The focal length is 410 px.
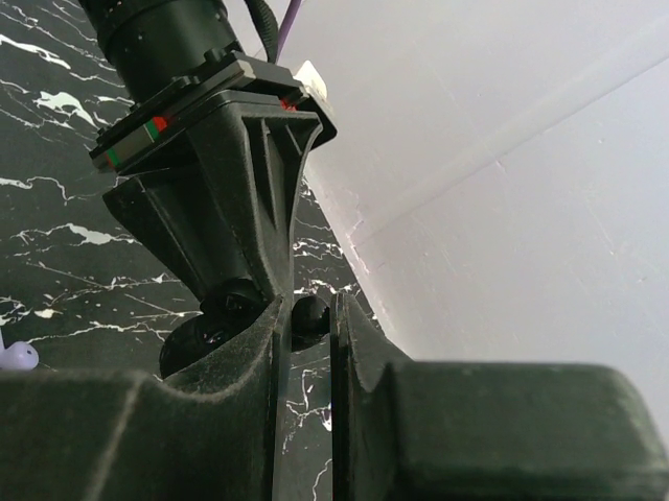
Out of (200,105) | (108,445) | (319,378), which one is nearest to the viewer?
(108,445)

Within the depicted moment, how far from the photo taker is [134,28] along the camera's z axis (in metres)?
0.166

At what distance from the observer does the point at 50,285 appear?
239 millimetres

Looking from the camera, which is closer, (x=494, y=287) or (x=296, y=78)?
(x=296, y=78)

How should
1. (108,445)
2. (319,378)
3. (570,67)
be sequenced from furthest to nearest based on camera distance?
(570,67)
(319,378)
(108,445)

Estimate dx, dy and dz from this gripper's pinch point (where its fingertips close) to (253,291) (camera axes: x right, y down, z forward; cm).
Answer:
(-2.4, -0.2, 1.4)

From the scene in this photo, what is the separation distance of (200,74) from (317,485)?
29.7 cm

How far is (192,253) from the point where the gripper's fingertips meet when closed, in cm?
5.7

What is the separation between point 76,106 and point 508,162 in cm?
47.0

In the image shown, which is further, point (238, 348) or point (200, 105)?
point (200, 105)

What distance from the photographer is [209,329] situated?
0.157 m

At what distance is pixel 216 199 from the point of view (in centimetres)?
15.4

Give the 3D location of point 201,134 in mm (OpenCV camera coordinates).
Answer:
(-48, -43, 148)

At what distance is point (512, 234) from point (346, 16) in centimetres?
42.1

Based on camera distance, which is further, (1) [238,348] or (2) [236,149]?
(2) [236,149]

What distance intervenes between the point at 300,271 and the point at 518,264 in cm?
27.0

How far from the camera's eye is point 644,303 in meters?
0.442

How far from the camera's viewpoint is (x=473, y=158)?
0.541 metres

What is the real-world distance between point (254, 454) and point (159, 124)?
133 millimetres

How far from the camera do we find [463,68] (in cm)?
55.0

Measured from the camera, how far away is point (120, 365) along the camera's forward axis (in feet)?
0.808

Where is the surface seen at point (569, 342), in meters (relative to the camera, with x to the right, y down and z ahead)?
(0.273, 0.103, 0.476)

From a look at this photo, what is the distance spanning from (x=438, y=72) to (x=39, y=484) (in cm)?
62.3

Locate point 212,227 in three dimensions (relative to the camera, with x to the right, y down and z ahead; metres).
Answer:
(-0.055, -0.012, 0.184)

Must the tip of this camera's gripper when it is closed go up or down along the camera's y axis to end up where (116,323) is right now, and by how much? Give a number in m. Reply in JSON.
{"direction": "down", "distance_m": 0.027}

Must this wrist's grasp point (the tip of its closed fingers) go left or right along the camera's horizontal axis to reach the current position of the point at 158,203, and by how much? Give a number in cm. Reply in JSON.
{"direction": "left", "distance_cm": 6.3}

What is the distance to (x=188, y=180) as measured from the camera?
0.606ft
